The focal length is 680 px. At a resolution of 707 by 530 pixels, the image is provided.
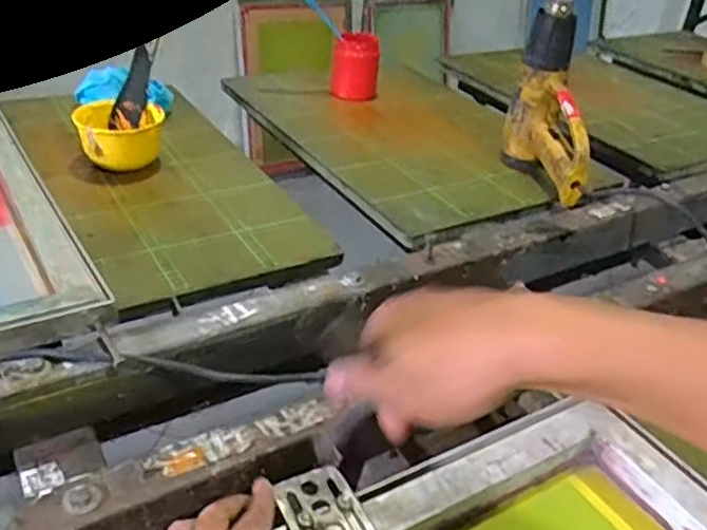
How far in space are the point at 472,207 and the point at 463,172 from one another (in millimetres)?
130

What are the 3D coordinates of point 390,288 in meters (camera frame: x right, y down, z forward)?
(0.037, 0.023, 0.672)

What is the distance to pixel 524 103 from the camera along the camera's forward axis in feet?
3.15

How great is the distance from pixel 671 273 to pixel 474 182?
0.32 metres

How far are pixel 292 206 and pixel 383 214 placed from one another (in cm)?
11.8

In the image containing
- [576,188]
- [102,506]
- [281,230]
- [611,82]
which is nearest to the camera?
[102,506]

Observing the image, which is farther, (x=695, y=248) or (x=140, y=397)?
(x=695, y=248)

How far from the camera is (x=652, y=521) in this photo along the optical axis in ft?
1.66

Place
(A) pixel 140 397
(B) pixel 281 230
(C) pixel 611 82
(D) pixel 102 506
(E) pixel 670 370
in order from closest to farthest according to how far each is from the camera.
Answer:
(E) pixel 670 370
(D) pixel 102 506
(A) pixel 140 397
(B) pixel 281 230
(C) pixel 611 82

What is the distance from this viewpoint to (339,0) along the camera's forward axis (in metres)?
2.68

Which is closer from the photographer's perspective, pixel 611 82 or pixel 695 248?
pixel 695 248

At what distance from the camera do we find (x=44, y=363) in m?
0.53

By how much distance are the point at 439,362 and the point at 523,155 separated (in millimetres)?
723

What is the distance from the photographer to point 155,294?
688mm

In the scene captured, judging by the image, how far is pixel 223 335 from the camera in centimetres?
58.6

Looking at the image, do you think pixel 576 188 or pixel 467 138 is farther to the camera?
pixel 467 138

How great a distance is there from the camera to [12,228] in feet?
2.34

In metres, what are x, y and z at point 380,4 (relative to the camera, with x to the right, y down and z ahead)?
(0.104, -1.006, 2.645)

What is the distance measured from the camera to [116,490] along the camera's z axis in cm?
44.3

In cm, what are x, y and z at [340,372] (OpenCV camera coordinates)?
(-0.8, 6.1, 39.1)

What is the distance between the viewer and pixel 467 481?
1.612ft

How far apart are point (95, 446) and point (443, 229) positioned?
484mm

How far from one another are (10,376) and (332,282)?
0.931 feet
